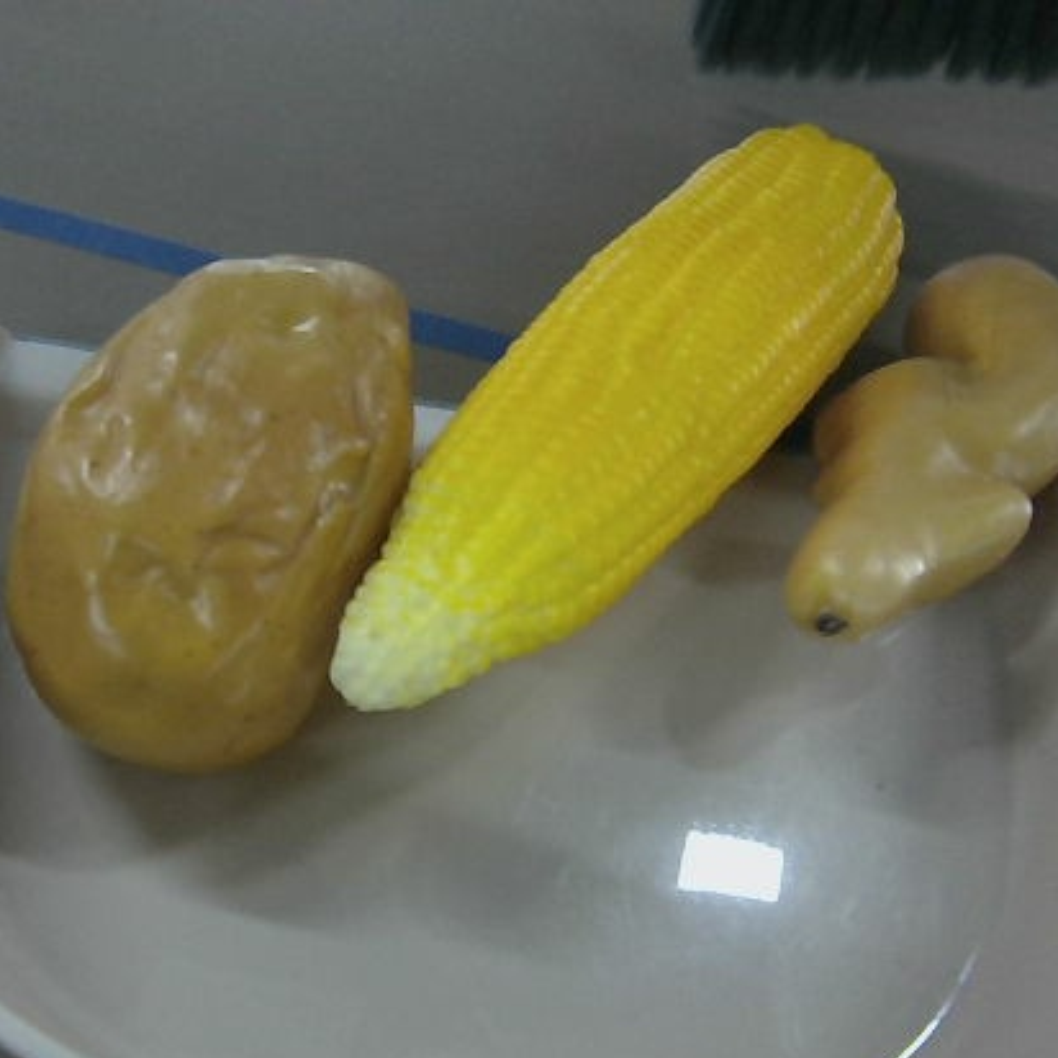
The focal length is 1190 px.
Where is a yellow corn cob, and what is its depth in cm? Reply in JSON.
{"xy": [656, 378], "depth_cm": 20.9}
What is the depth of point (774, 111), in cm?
33.4
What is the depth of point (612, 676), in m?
0.230
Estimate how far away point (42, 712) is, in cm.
21.1
